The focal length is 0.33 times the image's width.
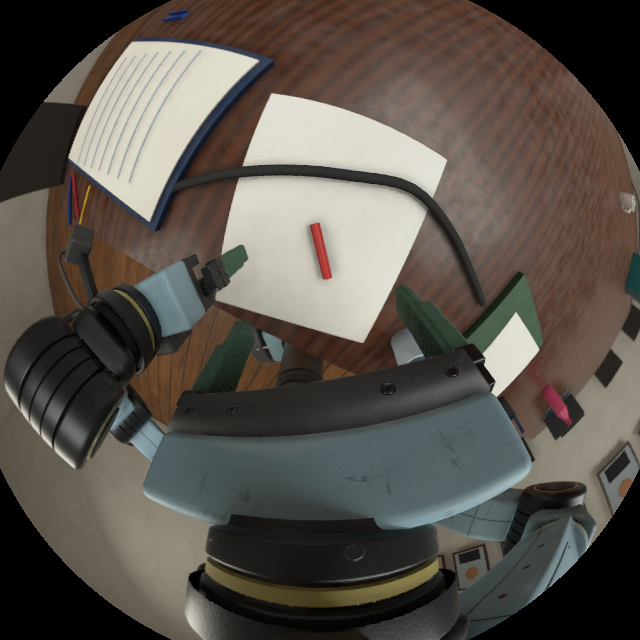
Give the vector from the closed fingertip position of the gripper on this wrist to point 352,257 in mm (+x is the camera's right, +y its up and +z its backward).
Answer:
(52, 97, -177)

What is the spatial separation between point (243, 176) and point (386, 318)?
34.8cm

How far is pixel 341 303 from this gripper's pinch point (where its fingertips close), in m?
0.223

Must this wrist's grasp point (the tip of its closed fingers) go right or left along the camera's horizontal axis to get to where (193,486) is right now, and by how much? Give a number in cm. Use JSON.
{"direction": "left", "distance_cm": 3.5}

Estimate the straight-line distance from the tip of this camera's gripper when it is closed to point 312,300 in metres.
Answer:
0.219

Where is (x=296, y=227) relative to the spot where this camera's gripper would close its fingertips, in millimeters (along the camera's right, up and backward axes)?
(-37, 139, -152)

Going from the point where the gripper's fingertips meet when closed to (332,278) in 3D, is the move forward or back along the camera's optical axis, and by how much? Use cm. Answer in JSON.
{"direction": "forward", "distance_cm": 19.5}

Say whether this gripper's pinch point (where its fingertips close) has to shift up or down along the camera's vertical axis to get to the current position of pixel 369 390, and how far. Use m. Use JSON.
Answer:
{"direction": "down", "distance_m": 0.024}

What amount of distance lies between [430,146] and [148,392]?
9.348ft

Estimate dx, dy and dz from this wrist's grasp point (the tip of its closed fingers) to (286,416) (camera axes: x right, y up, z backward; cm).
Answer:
(-1.0, -3.2, 9.6)

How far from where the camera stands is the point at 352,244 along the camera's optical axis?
1.045ft

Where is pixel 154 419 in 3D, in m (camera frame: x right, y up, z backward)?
(-2.284, -1.373, -2.078)

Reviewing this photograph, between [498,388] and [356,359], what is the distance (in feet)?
1.710

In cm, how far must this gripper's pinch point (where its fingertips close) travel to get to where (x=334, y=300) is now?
21.9

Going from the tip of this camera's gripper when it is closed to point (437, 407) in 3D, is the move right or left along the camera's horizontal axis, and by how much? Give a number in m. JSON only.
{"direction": "right", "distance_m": 0.030}

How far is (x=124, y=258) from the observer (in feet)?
3.350

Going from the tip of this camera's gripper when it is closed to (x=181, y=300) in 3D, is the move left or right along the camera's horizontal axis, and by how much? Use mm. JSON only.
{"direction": "left", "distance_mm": 97}

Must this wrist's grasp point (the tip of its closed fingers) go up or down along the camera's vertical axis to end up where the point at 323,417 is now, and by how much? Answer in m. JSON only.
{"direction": "down", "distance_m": 0.030}

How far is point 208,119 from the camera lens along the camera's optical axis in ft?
0.620

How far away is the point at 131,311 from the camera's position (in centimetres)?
9.9
